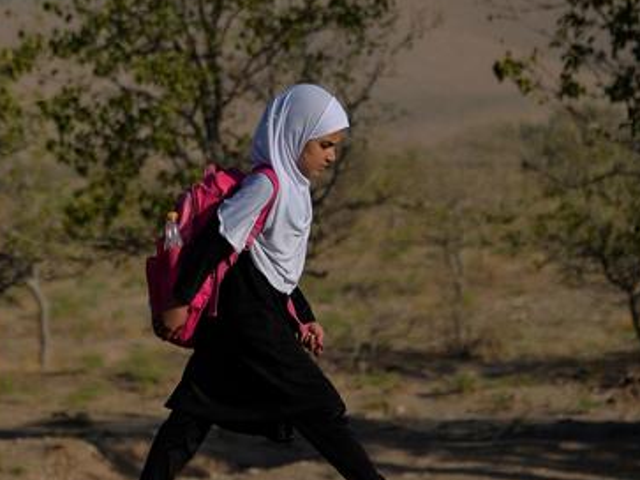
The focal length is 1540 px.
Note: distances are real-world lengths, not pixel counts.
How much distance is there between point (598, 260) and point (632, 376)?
112 inches

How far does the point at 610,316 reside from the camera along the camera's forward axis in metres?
31.3

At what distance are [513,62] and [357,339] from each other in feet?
46.7

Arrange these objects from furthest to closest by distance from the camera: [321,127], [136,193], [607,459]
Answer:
1. [136,193]
2. [607,459]
3. [321,127]

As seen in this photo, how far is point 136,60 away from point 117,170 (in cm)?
118

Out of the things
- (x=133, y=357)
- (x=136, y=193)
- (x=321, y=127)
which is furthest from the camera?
(x=133, y=357)

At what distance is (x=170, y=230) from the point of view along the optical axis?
18.2 ft

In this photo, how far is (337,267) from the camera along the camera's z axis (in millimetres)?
40193

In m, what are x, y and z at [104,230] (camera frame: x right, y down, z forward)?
(-2.23, -0.10, 15.93)

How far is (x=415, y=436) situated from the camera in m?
15.8

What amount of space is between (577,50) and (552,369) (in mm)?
12738

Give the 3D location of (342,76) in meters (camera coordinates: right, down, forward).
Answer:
(0.24, -1.74, 16.47)

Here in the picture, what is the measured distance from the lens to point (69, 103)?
15.3 meters

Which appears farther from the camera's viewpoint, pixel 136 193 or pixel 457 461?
pixel 136 193

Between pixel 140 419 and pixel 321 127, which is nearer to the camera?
pixel 321 127

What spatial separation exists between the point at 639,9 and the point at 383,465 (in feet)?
14.8

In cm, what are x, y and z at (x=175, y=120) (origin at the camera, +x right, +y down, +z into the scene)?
(-148, -122, 1570)

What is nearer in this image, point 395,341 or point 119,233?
point 119,233

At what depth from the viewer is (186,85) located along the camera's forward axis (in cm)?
1494

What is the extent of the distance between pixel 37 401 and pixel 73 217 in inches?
293

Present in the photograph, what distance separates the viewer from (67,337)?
30346 millimetres

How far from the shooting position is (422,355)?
27039mm

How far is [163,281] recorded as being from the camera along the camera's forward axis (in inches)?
219
